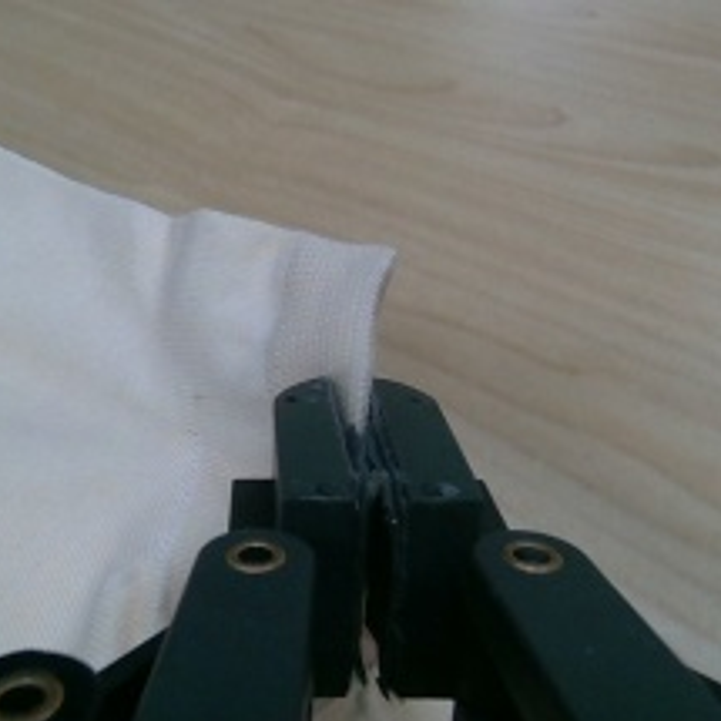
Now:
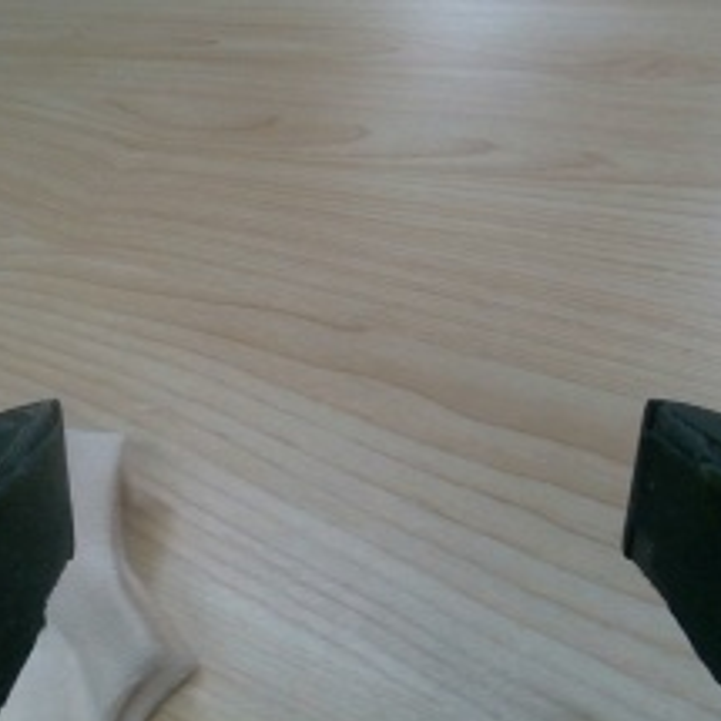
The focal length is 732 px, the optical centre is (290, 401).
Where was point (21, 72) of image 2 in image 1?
out of view
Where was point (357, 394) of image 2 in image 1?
[575, 453]
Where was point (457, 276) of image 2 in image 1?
[688, 322]
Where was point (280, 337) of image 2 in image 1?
[477, 364]
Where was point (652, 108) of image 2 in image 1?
out of view
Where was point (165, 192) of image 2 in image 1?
[326, 157]
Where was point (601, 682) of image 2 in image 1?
out of view
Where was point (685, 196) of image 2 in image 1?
out of view
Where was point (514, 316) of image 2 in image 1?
out of view
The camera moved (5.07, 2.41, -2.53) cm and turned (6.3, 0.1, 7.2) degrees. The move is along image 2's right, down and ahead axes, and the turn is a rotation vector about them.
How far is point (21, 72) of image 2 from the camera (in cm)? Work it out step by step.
In image 1: out of view, so can't triangulate
Depth by eye ≈ 39.0 cm
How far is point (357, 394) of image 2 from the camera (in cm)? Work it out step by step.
In image 1: (575, 453)
Lens distortion: small
Without the rotation = (575, 453) rotated by (-6.3, -0.1, -7.2) degrees = (586, 498)
Parallax in x = 586 - 357 = 229 px
Pixels from centre = 586 - 290 = 296 px
Depth = (focal length × move right - pixels from centre × move ahead) / parallax = (732 × 5.07 - 296 × (-2.53)) / 229 = (3711.24 - (-748.88)) / 229 = 4460.12 / 229 = 19.5 cm
